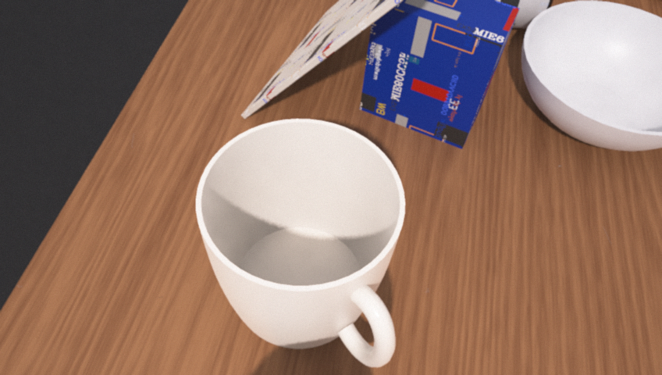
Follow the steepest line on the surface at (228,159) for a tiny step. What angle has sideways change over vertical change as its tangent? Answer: around 0°
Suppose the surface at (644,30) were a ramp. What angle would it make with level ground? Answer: around 72°
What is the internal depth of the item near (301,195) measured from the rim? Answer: around 92mm
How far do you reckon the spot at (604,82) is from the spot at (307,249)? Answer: around 296mm
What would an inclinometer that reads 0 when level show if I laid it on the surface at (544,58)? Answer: around 46°
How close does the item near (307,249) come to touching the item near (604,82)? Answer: around 162mm
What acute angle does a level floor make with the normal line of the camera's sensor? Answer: around 54°
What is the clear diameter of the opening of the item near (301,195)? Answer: around 95mm
